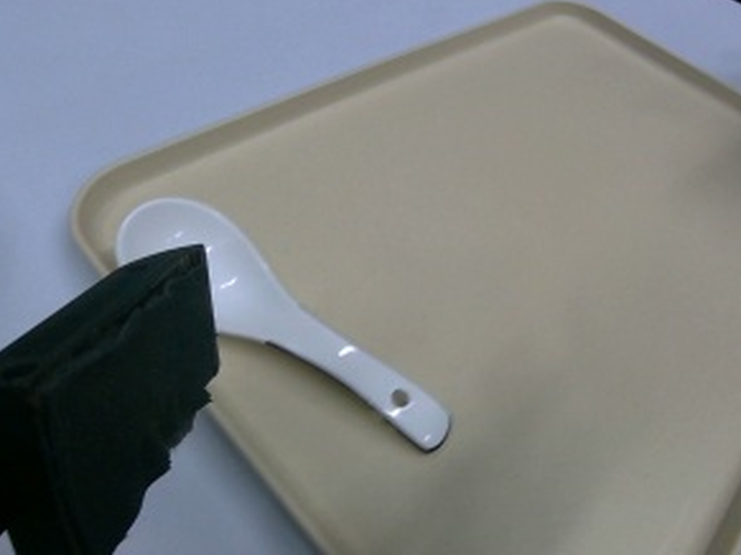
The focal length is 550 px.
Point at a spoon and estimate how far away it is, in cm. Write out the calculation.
Pixel: (276, 322)
Opposite edges: (132, 212), (447, 433)
Apparent size = sqrt((447 - 132)**2 + (433 - 212)**2) = 385 px
True size ~ 13.9 cm
Depth = focal length * true size / apparent size = 550 * 13.9 / 385 = 19.9 cm
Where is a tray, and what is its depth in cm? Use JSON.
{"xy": [604, 199], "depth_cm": 29.2}
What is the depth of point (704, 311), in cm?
25.4
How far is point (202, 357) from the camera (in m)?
0.08
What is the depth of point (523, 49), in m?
0.38
